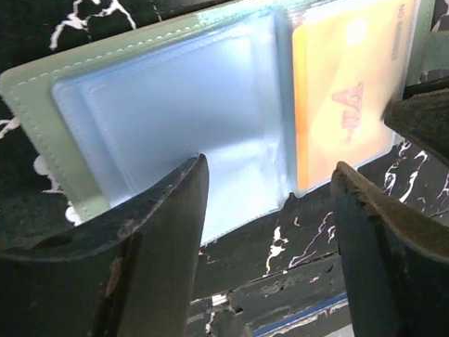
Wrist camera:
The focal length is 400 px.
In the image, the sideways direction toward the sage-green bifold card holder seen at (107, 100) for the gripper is left.
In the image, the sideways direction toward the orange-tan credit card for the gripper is right.
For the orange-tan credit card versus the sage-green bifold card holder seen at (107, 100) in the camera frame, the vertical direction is up.
